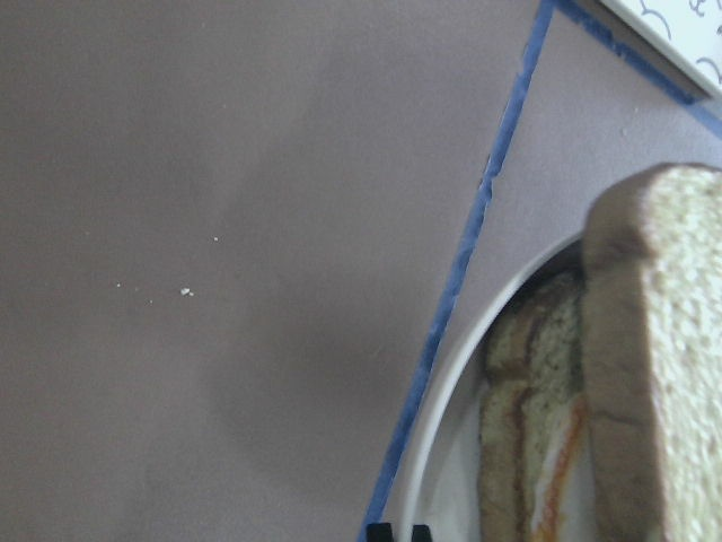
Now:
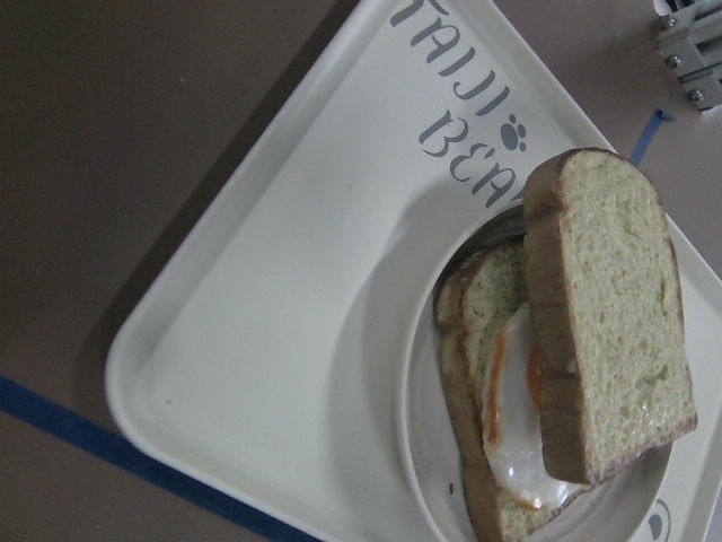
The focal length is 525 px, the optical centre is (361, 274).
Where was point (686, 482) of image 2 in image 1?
out of view
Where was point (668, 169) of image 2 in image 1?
out of view
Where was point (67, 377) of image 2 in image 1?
out of view
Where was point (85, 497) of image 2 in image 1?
out of view
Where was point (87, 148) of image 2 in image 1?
out of view
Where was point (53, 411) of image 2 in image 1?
out of view
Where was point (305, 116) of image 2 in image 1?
out of view
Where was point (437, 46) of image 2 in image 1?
out of view
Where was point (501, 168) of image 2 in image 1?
out of view
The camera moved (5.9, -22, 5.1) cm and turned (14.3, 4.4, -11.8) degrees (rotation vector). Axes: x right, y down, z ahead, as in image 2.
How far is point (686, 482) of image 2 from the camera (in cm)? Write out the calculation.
Match in image 1: out of view, so can't triangulate
Depth by eye ≈ 35.6 cm
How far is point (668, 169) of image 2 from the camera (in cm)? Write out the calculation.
Match in image 1: out of view, so can't triangulate
Depth by eye ≈ 35.8 cm
